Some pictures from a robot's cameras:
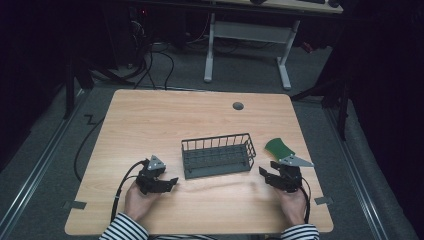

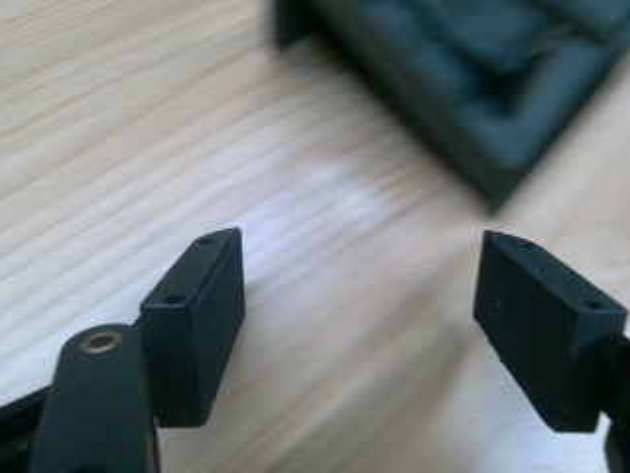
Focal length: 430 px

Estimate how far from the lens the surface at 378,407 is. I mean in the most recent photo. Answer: It's roughly 10 centimetres from the lens.
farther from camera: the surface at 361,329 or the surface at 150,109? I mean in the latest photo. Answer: Looks like the surface at 150,109.
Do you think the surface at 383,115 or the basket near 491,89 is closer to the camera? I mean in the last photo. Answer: The basket near 491,89 is nearer the lens.
